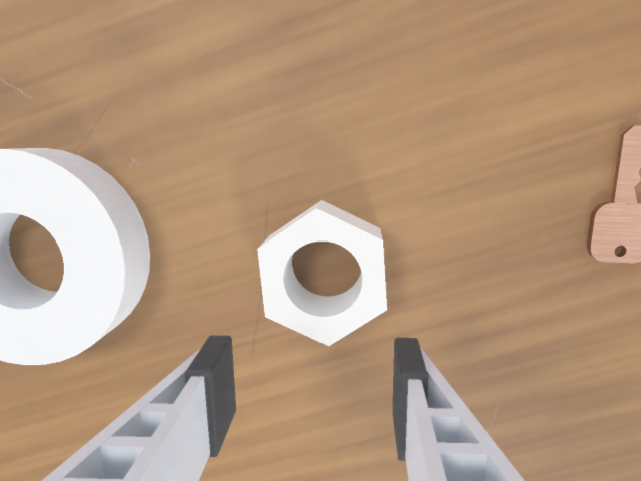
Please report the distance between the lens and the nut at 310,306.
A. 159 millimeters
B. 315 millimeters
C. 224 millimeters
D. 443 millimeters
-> A.
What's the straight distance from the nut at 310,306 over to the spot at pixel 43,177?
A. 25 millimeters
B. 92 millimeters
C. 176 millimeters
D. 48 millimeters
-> B.
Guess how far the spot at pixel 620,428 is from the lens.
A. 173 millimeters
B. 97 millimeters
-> A.
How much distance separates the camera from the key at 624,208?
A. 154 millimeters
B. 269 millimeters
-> A.
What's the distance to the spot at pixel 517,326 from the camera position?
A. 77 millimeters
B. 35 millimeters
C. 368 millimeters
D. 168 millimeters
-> D.
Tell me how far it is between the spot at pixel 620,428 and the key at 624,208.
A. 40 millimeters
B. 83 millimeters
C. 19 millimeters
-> B.
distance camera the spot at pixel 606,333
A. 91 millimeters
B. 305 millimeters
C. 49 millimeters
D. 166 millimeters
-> D.
